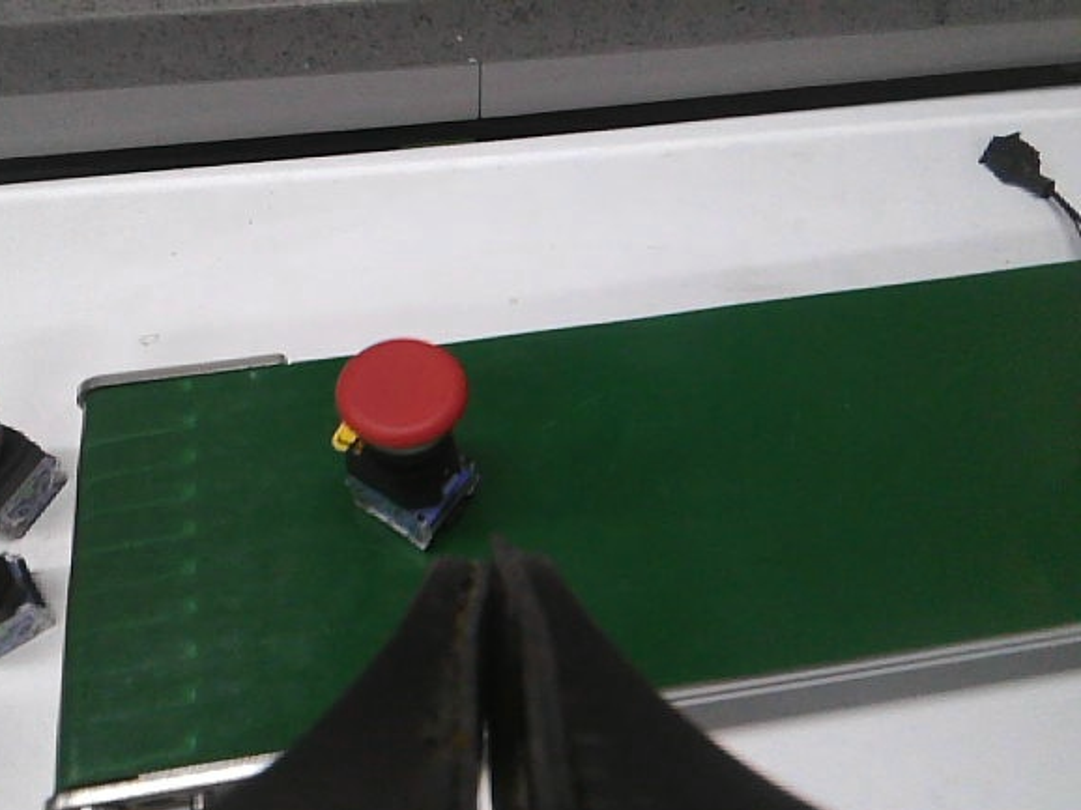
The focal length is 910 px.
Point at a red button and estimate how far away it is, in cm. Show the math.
Location: (401, 391)
Edge pixels: (335, 394), (466, 394)
Apparent size = 466 - 335 = 131 px
Actual size ≈ 3.9 cm
Depth = focal length * actual size / apparent size = 910 * 3.9 / 131 = 27.1 cm
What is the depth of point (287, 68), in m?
0.468
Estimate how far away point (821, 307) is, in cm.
37.5
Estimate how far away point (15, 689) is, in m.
0.362
